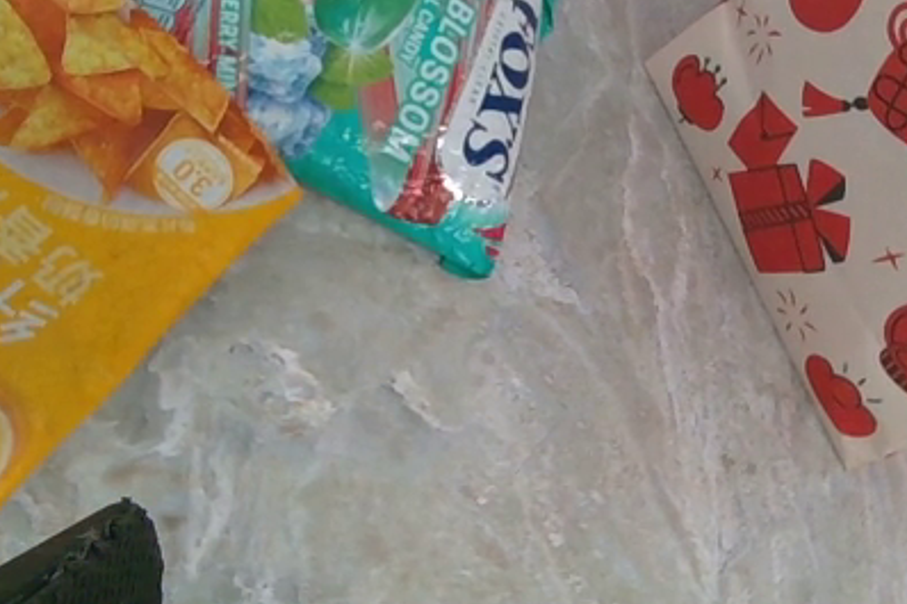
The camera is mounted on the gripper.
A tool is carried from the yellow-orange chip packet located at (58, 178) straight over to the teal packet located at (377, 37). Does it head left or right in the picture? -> right
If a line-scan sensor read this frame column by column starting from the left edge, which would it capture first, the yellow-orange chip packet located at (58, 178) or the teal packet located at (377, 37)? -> the yellow-orange chip packet
